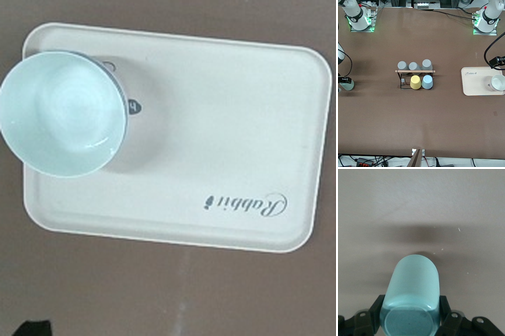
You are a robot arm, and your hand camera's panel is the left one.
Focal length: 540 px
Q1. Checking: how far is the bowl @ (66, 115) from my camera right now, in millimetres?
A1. 556 millimetres

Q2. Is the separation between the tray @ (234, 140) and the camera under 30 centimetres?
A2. No

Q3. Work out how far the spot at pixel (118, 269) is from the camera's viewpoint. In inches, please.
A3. 24.6 inches

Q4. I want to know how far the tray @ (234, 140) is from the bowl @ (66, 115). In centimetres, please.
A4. 16.9 centimetres

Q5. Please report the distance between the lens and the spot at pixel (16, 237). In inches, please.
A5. 24.8 inches

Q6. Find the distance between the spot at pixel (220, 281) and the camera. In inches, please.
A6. 24.0 inches

